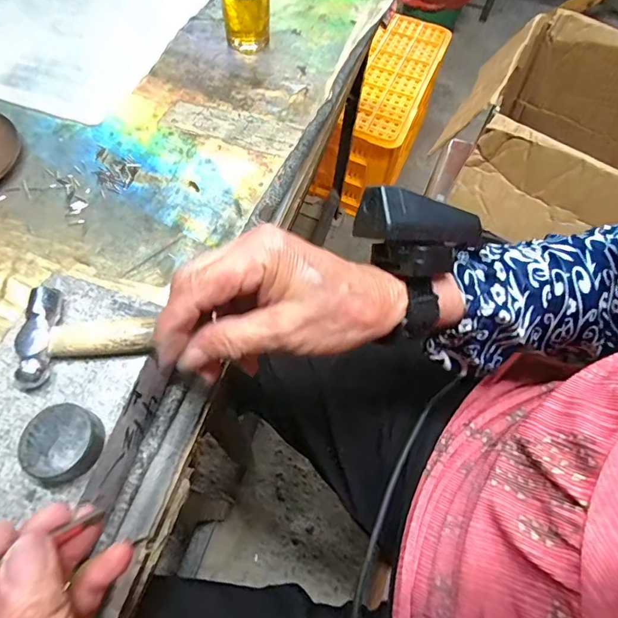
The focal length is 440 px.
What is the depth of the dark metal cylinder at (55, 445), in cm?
24.4
